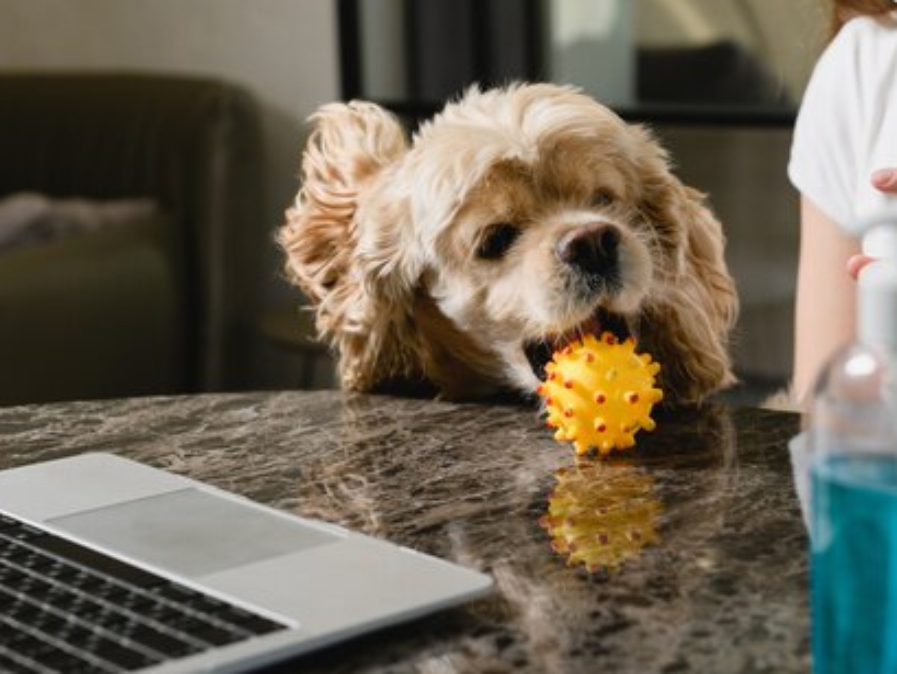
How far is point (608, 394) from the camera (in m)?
1.221
